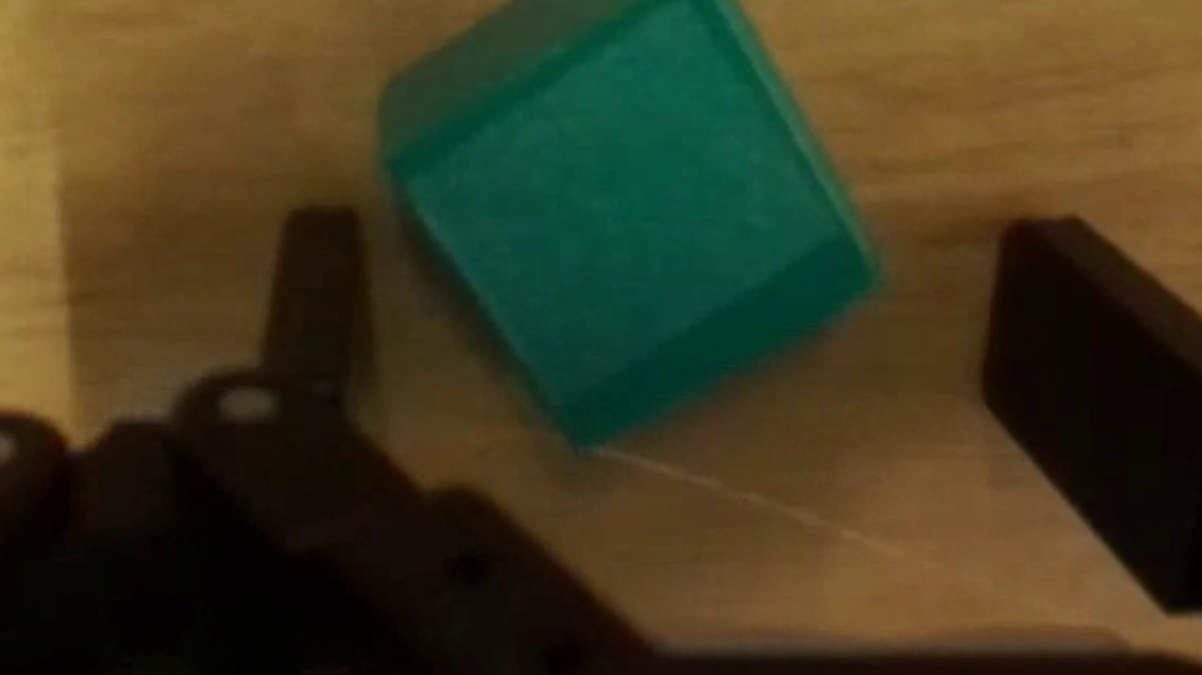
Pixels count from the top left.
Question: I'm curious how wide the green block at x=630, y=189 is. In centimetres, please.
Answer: 3.5

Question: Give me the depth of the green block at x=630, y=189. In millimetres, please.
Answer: 140

